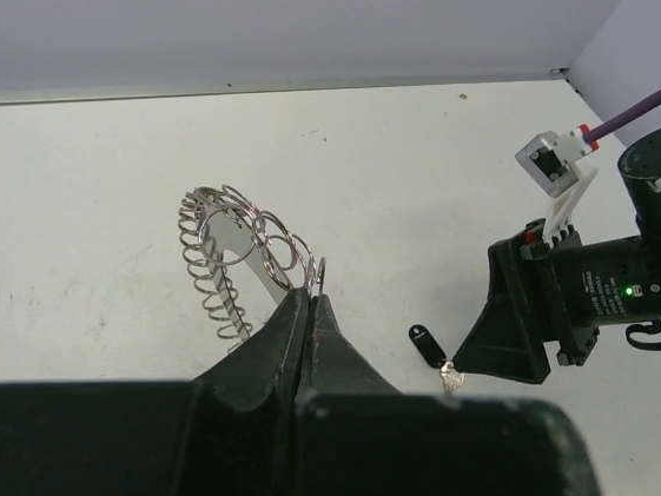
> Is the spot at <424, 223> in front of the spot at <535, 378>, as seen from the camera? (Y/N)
N
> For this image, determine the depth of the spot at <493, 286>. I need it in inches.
about 12.8 inches
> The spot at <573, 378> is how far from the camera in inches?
about 19.0 inches
